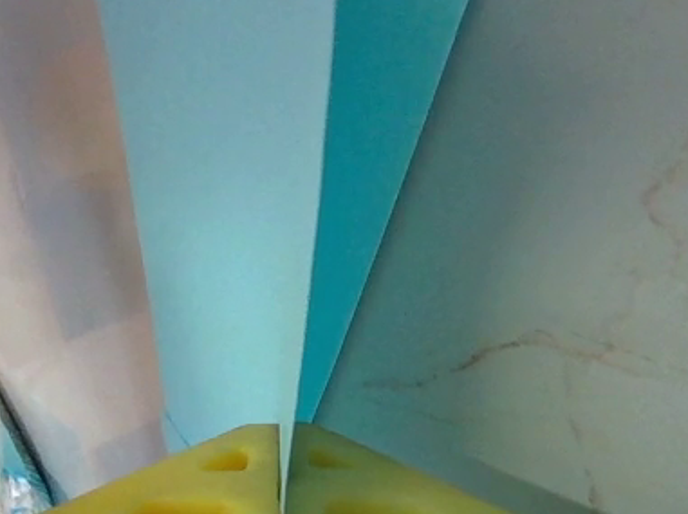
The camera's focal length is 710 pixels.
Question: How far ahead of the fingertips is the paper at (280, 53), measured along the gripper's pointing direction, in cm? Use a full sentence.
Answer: The forward distance from the fingertips along the gripper's axis to the paper at (280, 53) is 2.7 cm.

